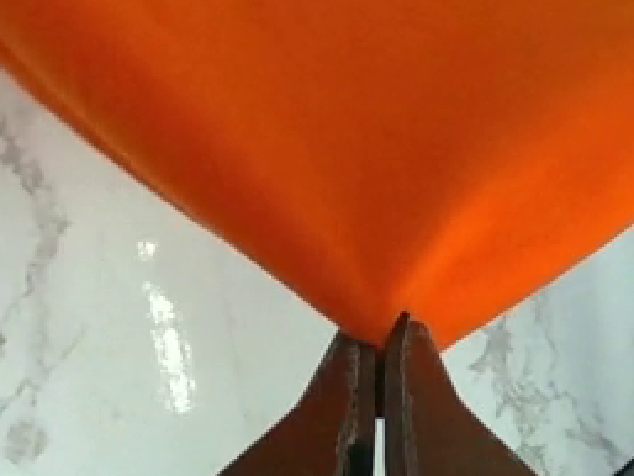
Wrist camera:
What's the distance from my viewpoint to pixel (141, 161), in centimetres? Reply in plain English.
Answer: Measured from the camera, pixel (141, 161) is 18.5 centimetres away.
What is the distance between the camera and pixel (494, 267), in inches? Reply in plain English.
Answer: The camera sees pixel (494, 267) at a depth of 6.4 inches.
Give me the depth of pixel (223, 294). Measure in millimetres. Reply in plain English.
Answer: Seen from the camera, pixel (223, 294) lies at a depth of 333 millimetres.
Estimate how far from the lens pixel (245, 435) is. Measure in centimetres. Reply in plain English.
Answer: The distance between the lens and pixel (245, 435) is 34.5 centimetres.
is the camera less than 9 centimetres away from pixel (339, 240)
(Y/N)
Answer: N
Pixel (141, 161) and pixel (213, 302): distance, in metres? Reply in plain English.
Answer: Measured point to point, pixel (141, 161) and pixel (213, 302) are 0.149 metres apart.
